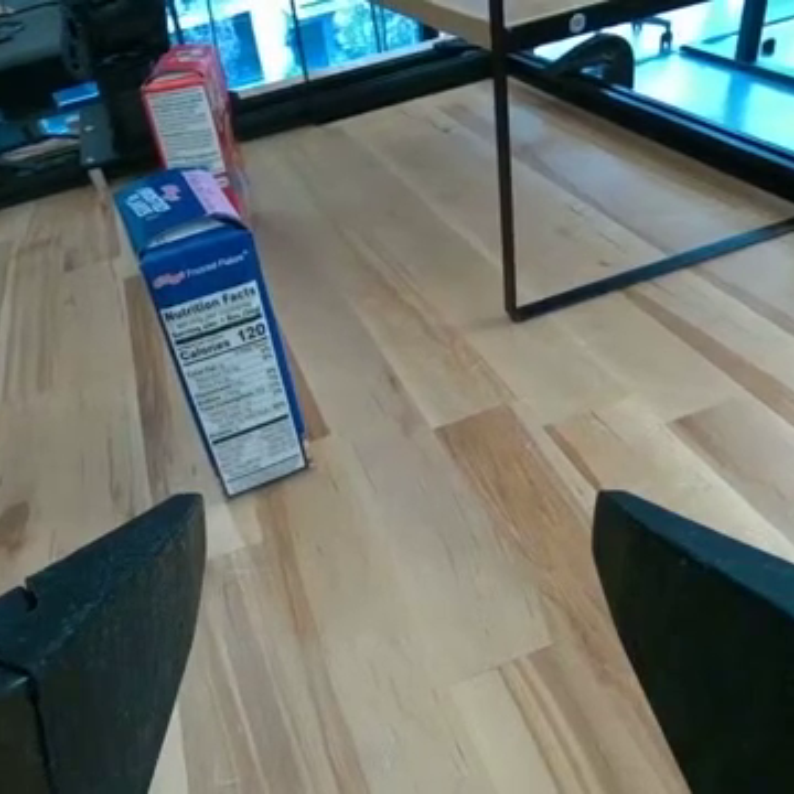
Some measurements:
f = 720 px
### Is my hand over to the right of the red box near (186, 87)?
yes

### With the gripper not moving, is it right or left that the blue box near (190, 239) must go in the image to align with it?
right

### For the red box near (186, 87) to reach the blue box near (190, 239), which vertical direction in the image does it need to move?
down

### To end up at the blue box near (190, 239), does the red box near (186, 87) have to move farther from the camera or closer to it?
closer

